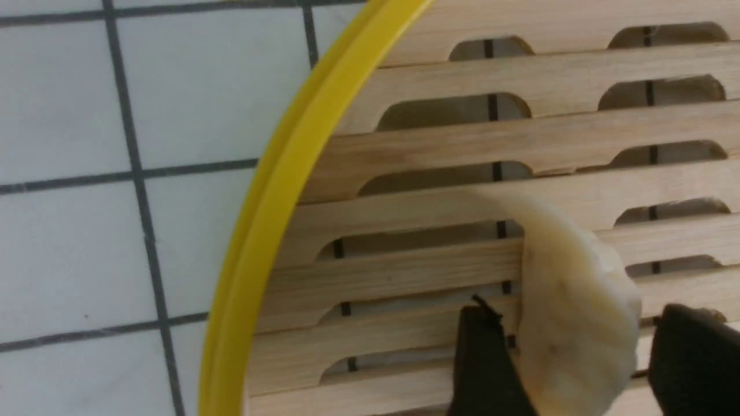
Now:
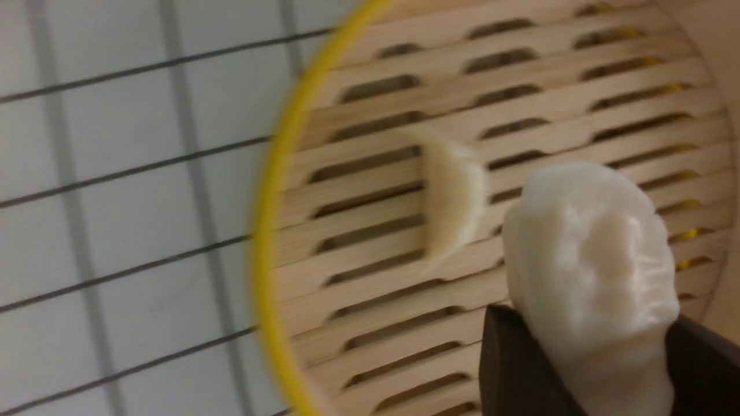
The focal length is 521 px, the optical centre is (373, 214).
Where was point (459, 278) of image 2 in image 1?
out of view
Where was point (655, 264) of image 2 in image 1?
out of view
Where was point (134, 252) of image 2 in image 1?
[45, 312]
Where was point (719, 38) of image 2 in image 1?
out of view
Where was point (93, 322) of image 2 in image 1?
out of view
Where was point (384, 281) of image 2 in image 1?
out of view
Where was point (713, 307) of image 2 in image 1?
out of view
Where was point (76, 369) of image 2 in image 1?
out of view
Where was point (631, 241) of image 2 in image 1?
out of view
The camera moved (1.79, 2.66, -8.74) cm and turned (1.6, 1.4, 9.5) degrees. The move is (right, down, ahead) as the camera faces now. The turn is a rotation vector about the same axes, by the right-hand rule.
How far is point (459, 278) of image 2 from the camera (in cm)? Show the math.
Same point in image 1: out of view, so can't triangulate
Estimated depth: about 21.0 cm
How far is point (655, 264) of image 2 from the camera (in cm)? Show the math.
Same point in image 1: out of view, so can't triangulate
Estimated depth: about 9.6 cm
